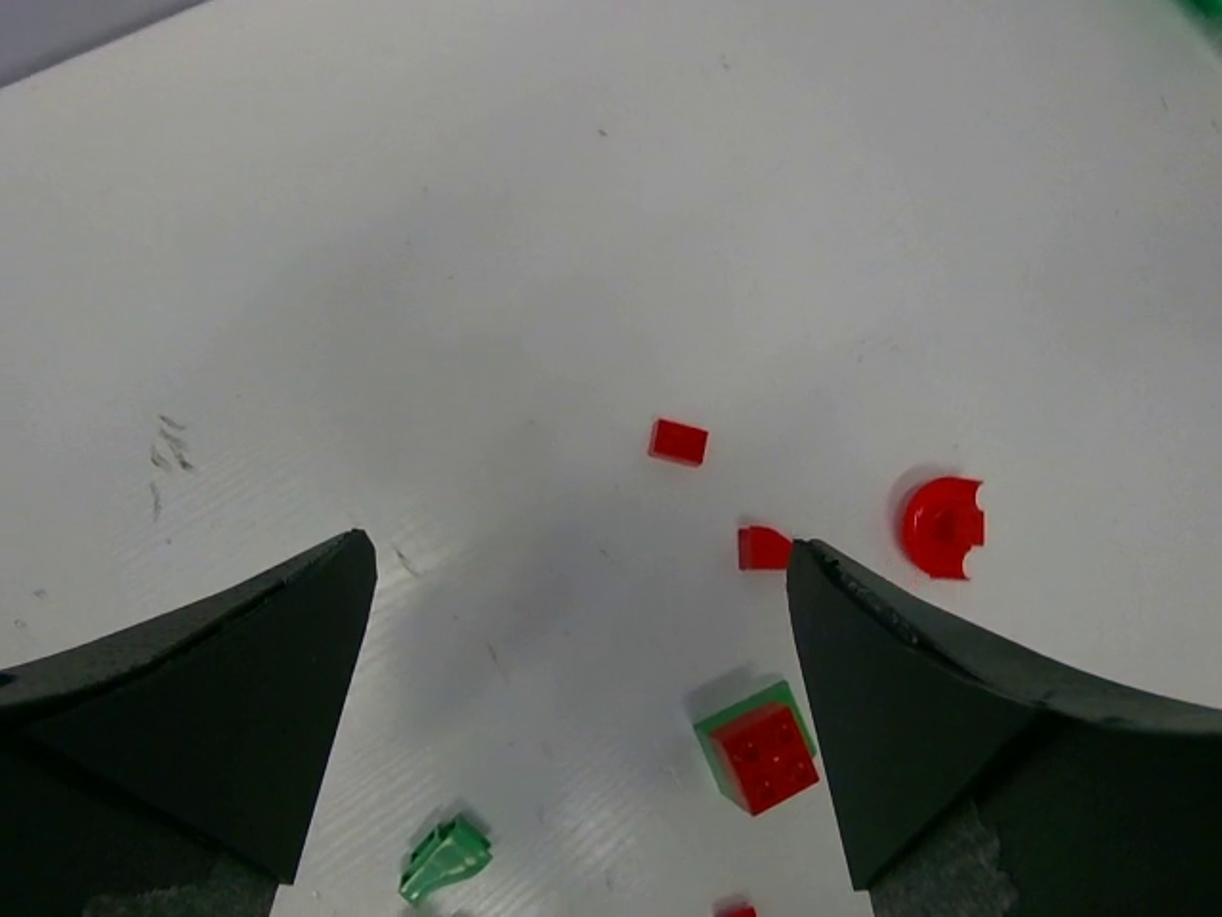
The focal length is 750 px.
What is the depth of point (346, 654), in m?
0.138
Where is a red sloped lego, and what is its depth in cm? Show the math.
Position in the image: (760, 746)
Edge pixels: (746, 716), (787, 798)
Span in pixels = √((787 - 746)² + (798 - 716)²) = 92 px
True span ≈ 3.5 cm
Distance from the camera = focal length × true span / span in pixels = 750 × 3.5 / 92 = 28.5 cm
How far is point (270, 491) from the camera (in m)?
0.310
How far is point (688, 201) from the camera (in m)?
0.371
